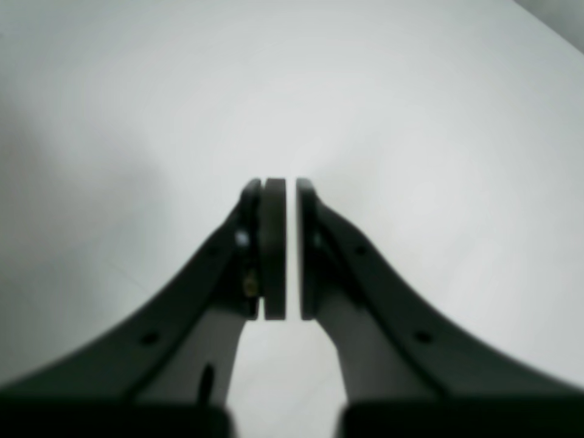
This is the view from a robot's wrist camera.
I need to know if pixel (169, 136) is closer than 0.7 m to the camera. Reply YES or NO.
YES.
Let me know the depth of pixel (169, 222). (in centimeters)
26.2 cm.
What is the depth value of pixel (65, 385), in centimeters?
4.7 cm.
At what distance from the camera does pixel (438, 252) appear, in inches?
12.1 in.
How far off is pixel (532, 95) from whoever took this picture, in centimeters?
39.8 cm.
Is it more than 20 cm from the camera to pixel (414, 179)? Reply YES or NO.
YES.
